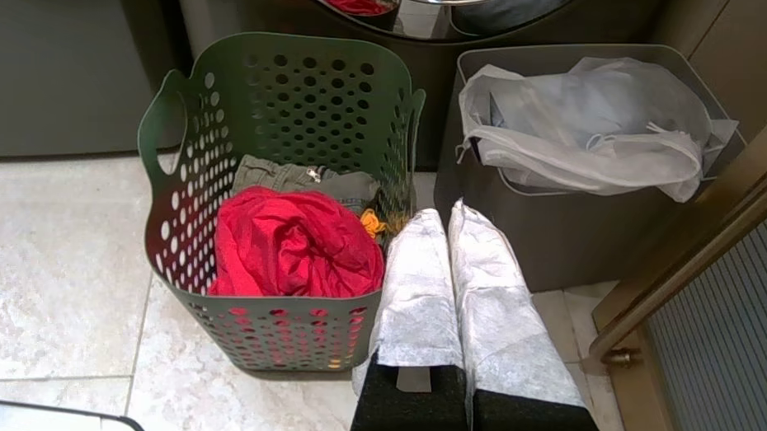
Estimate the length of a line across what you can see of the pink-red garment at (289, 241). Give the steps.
Actual size ≈ 21.4 cm
Edges: (215, 241), (374, 242)
Size in the image = √((374 - 215)² + (242 - 241)²) = 159 px
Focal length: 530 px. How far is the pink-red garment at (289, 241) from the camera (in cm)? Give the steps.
Depth = focal length · actual size / size in the image = 530 · 21.4 / 159 = 71.3 cm
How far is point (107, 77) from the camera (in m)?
0.791
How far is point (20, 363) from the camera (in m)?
0.730
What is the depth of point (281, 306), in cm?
50.7
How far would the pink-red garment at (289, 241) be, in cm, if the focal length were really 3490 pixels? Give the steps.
Depth = focal length · actual size / size in the image = 3490 · 21.4 / 159 = 469.7 cm
